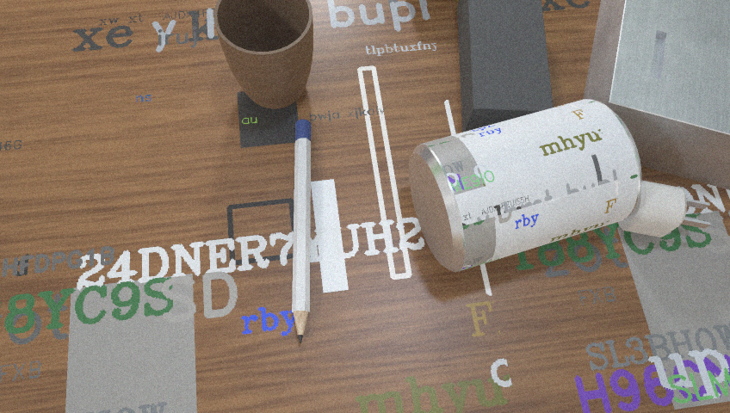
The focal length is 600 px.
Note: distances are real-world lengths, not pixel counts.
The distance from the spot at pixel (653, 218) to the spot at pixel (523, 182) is 9.8 cm.
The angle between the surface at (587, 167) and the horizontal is 22°.
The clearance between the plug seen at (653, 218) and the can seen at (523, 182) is 0.8 cm.
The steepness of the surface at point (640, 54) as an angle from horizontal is 0°.
